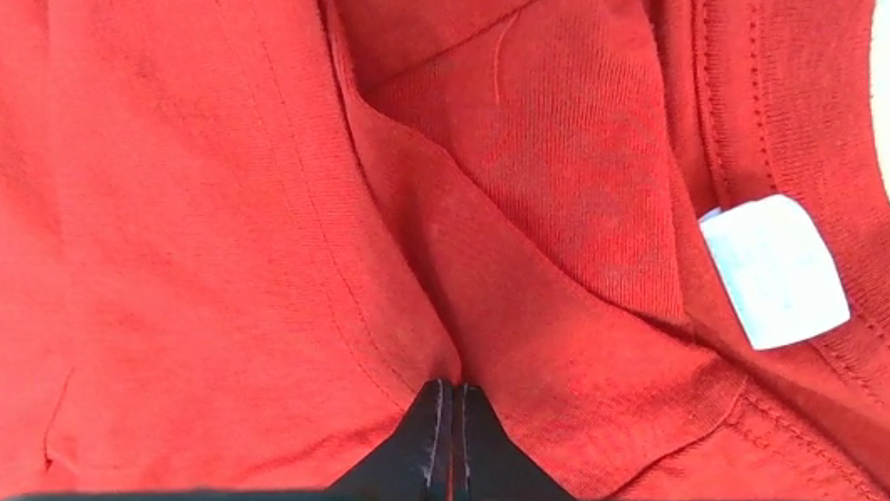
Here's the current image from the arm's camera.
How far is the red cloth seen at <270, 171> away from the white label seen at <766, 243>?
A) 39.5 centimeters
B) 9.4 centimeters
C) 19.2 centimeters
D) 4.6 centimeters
B
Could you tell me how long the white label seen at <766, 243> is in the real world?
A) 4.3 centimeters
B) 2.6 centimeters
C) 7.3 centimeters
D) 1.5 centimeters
B
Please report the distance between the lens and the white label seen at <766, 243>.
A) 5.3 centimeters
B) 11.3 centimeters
B
